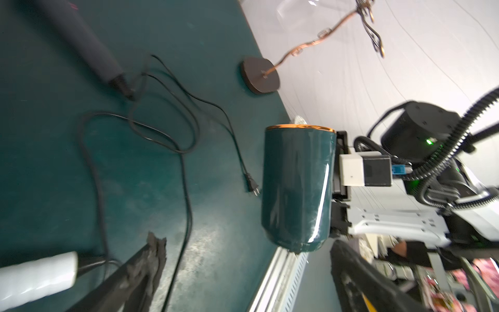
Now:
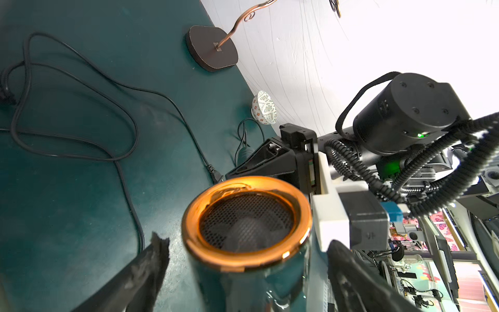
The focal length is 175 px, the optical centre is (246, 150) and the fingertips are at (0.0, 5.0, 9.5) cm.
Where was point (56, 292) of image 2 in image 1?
[131, 245]
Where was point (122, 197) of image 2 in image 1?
[181, 184]
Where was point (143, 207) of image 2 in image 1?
[195, 196]
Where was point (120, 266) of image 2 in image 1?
[172, 241]
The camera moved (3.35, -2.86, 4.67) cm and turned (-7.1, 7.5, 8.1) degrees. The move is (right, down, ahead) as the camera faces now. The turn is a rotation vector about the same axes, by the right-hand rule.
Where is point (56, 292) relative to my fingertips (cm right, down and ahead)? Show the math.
In image 1: (131, 245)
Lens distortion: small
Corrected for the turn = (131, 245) rotated by (7.1, -7.5, -8.1) degrees = (118, 243)
Parallax in x = 118 - 56 = 62 px
Pixels from centre = 118 - 246 = -128 px
Depth = (focal length × move right - pixels from centre × move ahead) / parallax = (175 × 3.35 - (-128) × 4.67) / 62 = (586.25 - (-597.76)) / 62 = 1184.01 / 62 = 19.1 cm
Right of the camera ≈ -20.8 cm
Down from the camera ≈ 14.6 cm
Offset = (right, down, depth) - fingertips = (-20.8, 14.6, 19.1) - (0.0, 5.0, 9.5) = (-20.8, 9.6, 9.6) cm
Between the fingers? no
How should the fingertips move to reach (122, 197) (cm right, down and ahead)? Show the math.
In image 1: (181, 184)
Lens distortion: small
Corrected for the turn = (181, 184) rotated by (7.1, -7.5, -8.1) degrees = (159, 174)
Parallax in x = 159 - 122 = 37 px
Pixels from centre = 159 - 246 = -87 px
Depth = (focal length × move right - pixels from centre × move ahead) / parallax = (175 × 3.35 - (-87) × 4.67) / 37 = (586.25 - (-406.29)) / 37 = 992.54 / 37 = 26.8 cm
Right of the camera ≈ -19.1 cm
Down from the camera ≈ 6.7 cm
Offset = (right, down, depth) - fingertips = (-19.1, 6.7, 26.8) - (0.0, 5.0, 9.5) = (-19.1, 1.7, 17.3) cm
Between the fingers? no
